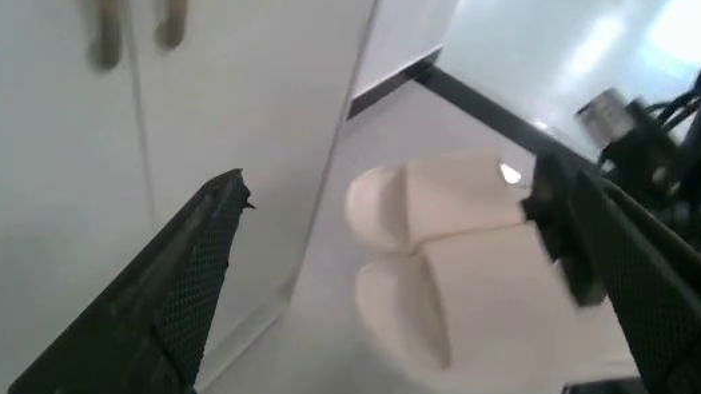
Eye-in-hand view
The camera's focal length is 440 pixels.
point <330, 381> depth (from camera):
0.816 meters
farther item, point <315, 7> vs point <377, 393>:
point <377, 393>
depth of point <393, 115>:
1.454 meters
camera range gap point <334, 363> over point <502, 271>:
0.562 meters
depth at point <367, 226>:
0.322 meters
measured distance point <315, 7> to point <502, 271>:
0.274 meters
